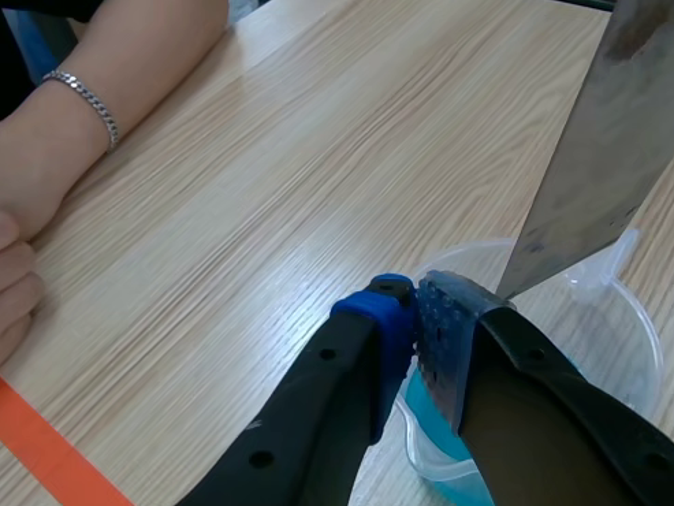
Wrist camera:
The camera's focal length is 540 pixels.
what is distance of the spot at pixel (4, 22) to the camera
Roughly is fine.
46 centimetres.

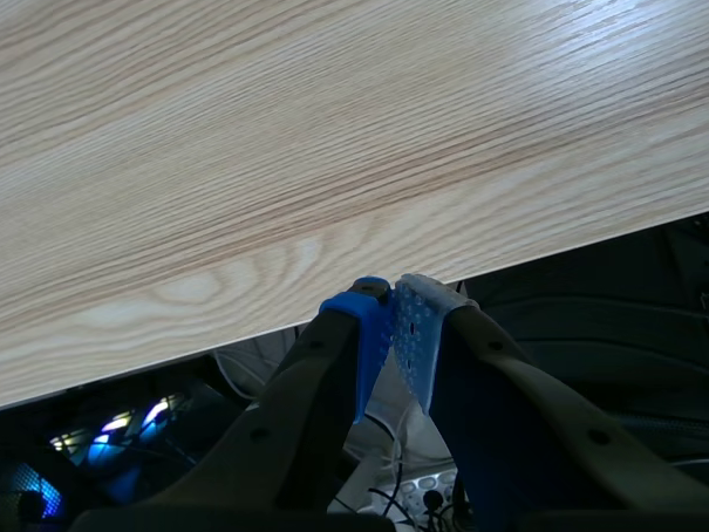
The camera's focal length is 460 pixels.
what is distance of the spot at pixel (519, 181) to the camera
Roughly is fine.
17 centimetres.

